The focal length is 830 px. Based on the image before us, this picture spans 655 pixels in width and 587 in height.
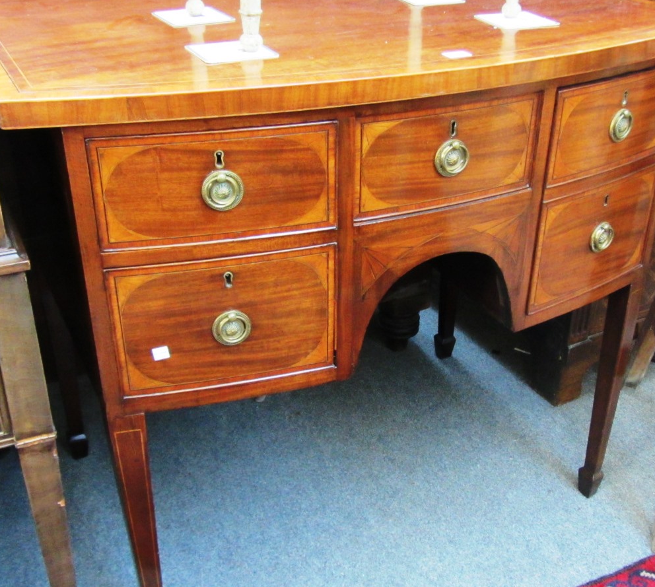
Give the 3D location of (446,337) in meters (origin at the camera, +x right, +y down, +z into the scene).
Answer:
(0.29, 0.11, 2.04)

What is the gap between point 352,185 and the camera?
1063 mm

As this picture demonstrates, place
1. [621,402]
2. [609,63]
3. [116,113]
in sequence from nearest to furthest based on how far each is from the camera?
1. [116,113]
2. [609,63]
3. [621,402]

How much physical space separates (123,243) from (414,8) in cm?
67

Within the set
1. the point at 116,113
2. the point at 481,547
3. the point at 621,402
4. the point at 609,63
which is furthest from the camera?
the point at 621,402

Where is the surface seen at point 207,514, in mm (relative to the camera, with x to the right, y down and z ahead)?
(-227, 419, 1577)

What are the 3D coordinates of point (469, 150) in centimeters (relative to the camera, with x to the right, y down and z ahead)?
(19, -19, 113)

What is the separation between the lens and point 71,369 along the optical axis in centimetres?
162

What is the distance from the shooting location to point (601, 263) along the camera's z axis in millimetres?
1367

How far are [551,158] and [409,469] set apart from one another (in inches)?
30.0

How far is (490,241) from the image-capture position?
3.98ft

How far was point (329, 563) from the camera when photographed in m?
1.47

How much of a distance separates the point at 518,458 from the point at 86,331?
98 cm

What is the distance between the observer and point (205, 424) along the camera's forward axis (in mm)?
1823

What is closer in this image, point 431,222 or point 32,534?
point 431,222

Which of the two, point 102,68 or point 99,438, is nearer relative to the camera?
point 102,68

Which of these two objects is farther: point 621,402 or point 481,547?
point 621,402

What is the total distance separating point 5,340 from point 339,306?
0.42m

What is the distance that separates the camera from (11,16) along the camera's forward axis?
1.23 metres

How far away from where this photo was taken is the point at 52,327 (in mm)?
1543

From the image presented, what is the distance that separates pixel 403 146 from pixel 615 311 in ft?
2.05

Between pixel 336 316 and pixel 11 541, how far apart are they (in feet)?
2.64

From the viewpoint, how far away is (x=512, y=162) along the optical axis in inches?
46.1
